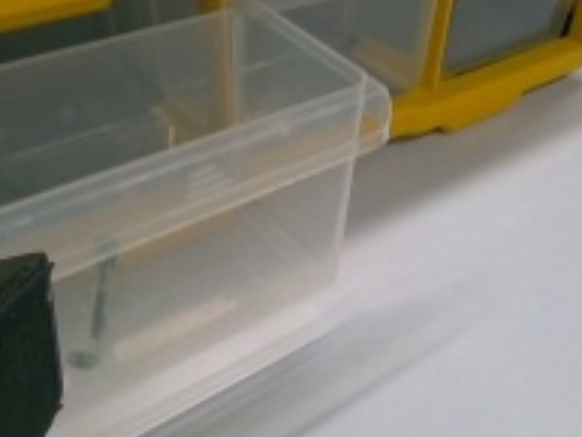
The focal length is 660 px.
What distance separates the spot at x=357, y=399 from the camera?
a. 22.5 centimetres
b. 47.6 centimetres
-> a.
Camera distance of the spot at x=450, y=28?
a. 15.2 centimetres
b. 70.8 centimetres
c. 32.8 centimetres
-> c.
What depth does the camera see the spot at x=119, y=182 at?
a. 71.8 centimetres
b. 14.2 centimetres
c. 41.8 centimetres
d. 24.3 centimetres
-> b.
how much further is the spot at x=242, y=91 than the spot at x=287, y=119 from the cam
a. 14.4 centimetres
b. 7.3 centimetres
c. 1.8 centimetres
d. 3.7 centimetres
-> b.
